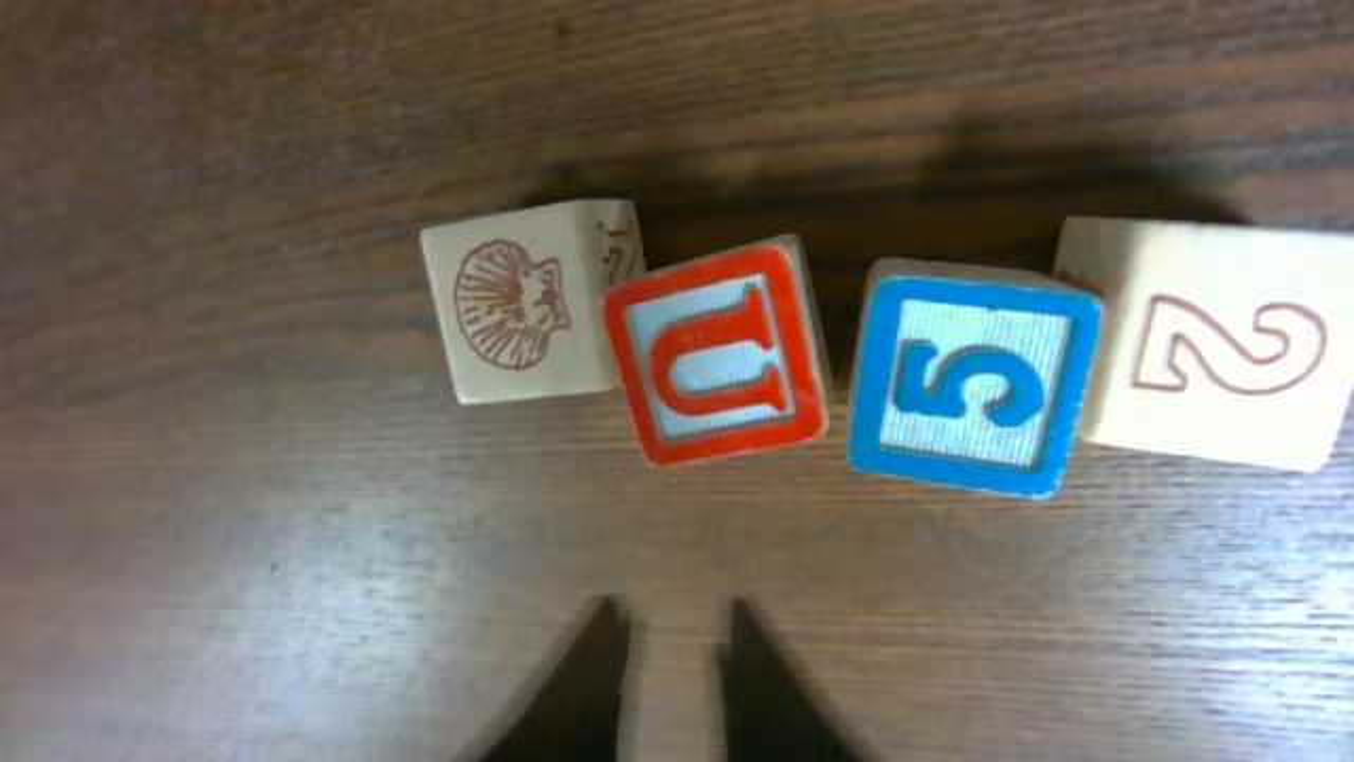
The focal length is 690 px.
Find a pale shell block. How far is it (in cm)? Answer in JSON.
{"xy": [523, 265], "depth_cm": 11.2}
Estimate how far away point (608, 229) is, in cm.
11.8
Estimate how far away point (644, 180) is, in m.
0.131
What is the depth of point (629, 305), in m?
0.105
